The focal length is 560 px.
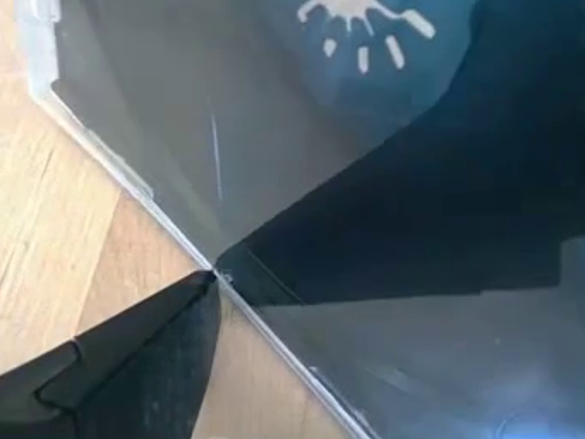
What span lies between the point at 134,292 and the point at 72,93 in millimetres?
51

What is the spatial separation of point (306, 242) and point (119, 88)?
5.5cm

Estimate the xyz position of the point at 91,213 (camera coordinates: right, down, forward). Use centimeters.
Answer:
(-4.1, -0.1, 11.8)

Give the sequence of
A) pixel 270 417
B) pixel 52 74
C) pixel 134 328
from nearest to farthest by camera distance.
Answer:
pixel 134 328 < pixel 270 417 < pixel 52 74

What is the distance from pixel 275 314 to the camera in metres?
0.12

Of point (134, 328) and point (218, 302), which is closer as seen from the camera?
point (134, 328)

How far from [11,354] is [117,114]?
54 mm

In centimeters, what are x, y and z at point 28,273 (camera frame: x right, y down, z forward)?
(-5.2, 1.1, 11.3)

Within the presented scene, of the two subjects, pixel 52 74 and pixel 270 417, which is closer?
pixel 270 417

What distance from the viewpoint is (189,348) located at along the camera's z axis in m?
0.09

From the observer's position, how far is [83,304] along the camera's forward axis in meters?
0.11

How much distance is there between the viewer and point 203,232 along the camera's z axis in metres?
0.12

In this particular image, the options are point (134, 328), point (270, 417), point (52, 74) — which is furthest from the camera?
point (52, 74)

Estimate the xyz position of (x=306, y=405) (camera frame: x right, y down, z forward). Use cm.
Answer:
(0.3, 3.6, 10.7)

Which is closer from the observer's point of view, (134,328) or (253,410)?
(134,328)

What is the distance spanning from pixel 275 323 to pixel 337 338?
1.3cm

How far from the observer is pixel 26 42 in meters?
0.13

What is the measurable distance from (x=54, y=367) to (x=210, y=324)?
0.115 feet

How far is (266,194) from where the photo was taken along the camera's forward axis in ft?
0.37

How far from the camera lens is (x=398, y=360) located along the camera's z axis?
10.7 cm

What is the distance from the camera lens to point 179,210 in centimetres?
12.1

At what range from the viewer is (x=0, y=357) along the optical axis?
10.7 centimetres

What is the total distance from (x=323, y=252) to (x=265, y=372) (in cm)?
2.6
